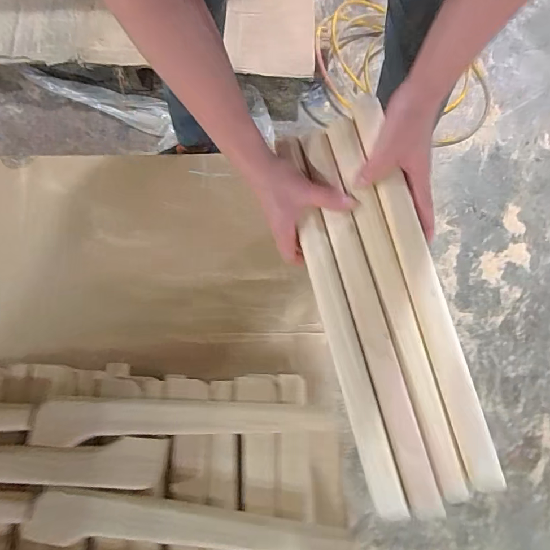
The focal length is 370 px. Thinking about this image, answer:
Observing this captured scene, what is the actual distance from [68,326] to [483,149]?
109.6 centimetres

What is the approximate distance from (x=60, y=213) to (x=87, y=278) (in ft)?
0.540

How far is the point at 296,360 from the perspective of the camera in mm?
720

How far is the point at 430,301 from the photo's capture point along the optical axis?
37.7cm

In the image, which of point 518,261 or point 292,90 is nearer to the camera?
point 518,261

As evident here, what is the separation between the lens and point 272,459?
552 millimetres

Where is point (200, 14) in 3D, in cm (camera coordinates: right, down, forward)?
(-6.8, -24.0, 34.1)

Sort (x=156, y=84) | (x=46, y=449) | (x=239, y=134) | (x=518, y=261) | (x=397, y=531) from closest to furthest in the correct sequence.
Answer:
(x=239, y=134)
(x=46, y=449)
(x=397, y=531)
(x=518, y=261)
(x=156, y=84)

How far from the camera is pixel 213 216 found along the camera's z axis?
792 mm

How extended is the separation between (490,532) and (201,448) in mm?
630

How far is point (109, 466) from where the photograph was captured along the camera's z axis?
51.0cm

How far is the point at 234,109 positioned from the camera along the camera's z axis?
0.373m

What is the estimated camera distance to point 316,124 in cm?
102.9

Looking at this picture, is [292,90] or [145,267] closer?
[145,267]

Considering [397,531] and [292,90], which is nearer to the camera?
[397,531]

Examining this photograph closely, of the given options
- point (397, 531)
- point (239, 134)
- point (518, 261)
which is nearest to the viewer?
point (239, 134)

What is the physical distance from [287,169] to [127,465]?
45.5cm

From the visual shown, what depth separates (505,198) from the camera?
0.963 metres

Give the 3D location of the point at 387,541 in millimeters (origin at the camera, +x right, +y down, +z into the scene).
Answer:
(223, 527, 733)

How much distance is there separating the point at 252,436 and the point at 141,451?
0.161 meters

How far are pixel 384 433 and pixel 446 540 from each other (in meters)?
0.559

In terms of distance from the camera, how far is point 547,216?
94.8 cm

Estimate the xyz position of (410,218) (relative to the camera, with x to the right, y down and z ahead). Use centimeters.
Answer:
(14.2, -5.9, 38.7)
